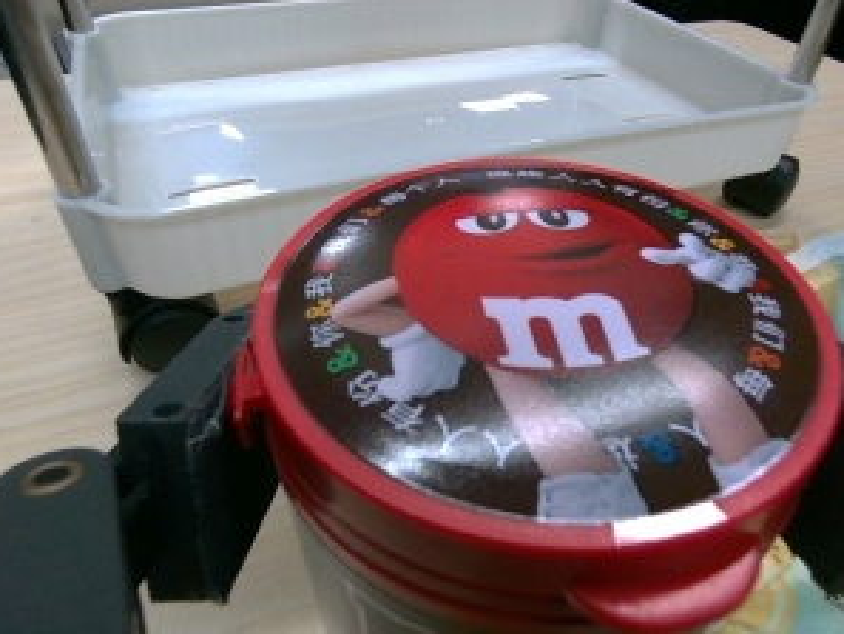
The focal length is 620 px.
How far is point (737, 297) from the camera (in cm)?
7.7
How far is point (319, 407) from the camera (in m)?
0.06
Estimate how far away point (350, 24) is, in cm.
36.8
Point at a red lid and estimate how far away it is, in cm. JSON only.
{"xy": [549, 356], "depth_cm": 6.8}
